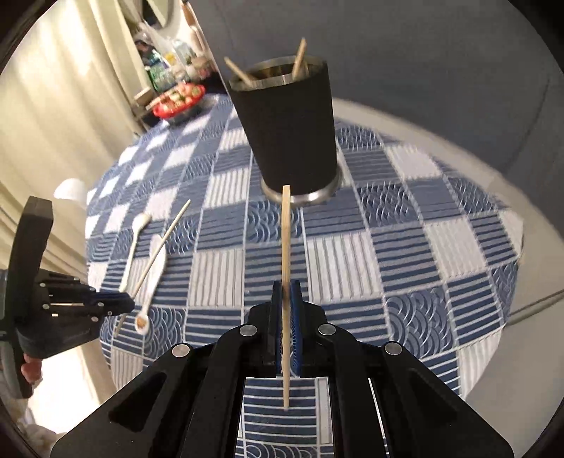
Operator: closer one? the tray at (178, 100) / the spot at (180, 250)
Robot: the spot at (180, 250)
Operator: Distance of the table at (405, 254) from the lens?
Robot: approximately 210 millimetres
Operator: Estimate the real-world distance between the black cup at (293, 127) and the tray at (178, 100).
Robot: approximately 539 millimetres
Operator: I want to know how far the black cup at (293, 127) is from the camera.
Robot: approximately 189 millimetres
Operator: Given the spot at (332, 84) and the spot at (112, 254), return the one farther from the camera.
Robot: the spot at (332, 84)
